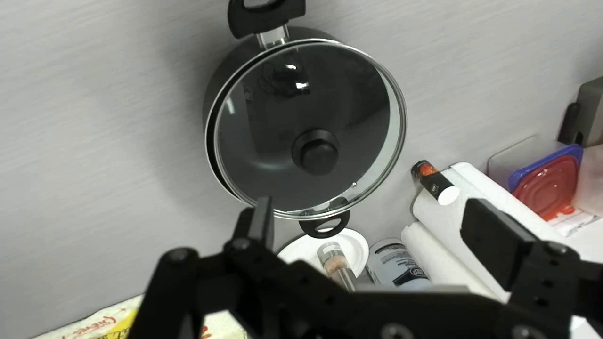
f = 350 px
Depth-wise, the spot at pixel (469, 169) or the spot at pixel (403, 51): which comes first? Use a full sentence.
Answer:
From the camera's viewpoint, the closer of the spot at pixel (469, 169) and the spot at pixel (403, 51) is the spot at pixel (403, 51).
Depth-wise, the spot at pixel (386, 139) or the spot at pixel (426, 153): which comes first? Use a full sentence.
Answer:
From the camera's viewpoint, the closer of the spot at pixel (386, 139) and the spot at pixel (426, 153) is the spot at pixel (386, 139).
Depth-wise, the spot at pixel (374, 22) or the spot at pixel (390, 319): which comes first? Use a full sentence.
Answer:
From the camera's viewpoint, the closer of the spot at pixel (374, 22) and the spot at pixel (390, 319) is the spot at pixel (390, 319).
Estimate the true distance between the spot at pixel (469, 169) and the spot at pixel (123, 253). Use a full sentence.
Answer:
The distance from the spot at pixel (469, 169) to the spot at pixel (123, 253) is 0.643m.
